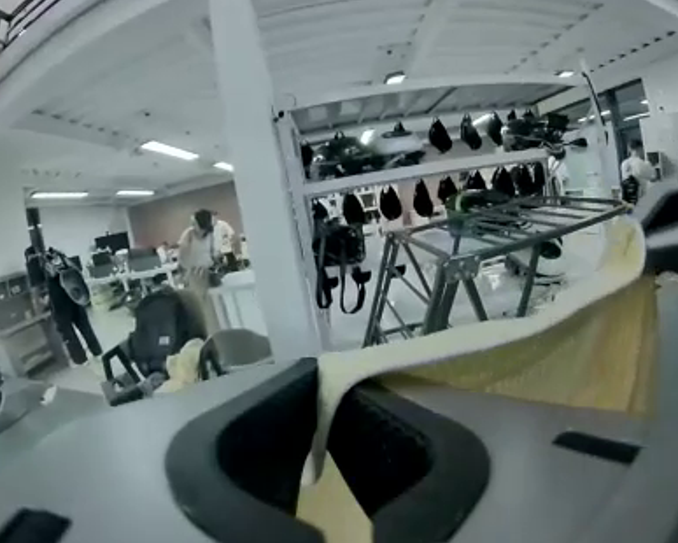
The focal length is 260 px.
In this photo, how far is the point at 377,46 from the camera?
84.83 inches

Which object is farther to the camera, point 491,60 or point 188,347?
point 491,60

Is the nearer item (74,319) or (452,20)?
(452,20)

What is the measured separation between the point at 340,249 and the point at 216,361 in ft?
2.440

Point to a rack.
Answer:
[491,239]

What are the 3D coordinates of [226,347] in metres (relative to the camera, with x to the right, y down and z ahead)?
(-0.625, 0.448, 1.423)

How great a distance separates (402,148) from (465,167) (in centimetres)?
33.9

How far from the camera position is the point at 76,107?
1.600 metres

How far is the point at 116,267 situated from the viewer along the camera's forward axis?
407.0cm

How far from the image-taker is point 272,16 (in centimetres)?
144.6

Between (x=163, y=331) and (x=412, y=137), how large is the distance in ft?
5.044

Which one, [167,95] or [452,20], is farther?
[167,95]

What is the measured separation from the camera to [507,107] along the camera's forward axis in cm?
167.5

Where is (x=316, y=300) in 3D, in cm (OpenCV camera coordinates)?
(-11.2, 14.6, 132.1)

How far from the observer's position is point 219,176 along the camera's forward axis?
14.085 ft

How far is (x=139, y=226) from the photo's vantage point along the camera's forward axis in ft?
13.965

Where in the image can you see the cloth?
(340, 528)

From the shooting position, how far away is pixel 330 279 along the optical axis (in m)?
1.339

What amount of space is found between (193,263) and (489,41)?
4.144 meters
